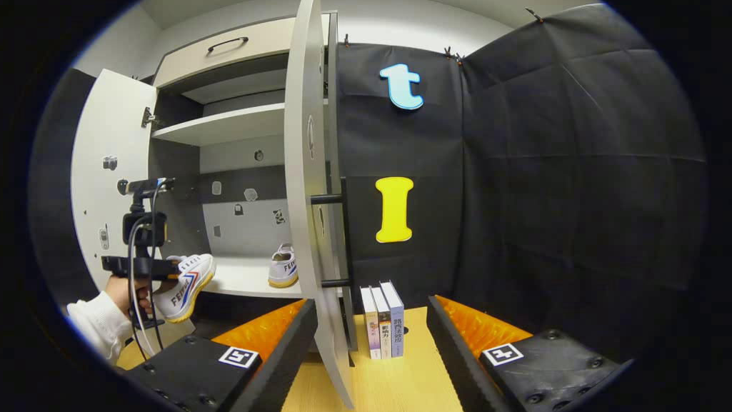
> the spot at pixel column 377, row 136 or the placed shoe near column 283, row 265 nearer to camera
the placed shoe near column 283, row 265
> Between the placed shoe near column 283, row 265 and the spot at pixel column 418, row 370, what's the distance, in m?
~0.510 meters
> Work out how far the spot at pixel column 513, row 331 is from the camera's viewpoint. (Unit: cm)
~7.8 centimeters
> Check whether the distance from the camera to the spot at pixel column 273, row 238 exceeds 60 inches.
no
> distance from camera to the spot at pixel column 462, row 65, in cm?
~91.8 centimeters
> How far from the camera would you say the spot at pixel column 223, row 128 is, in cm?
~49.4 centimeters
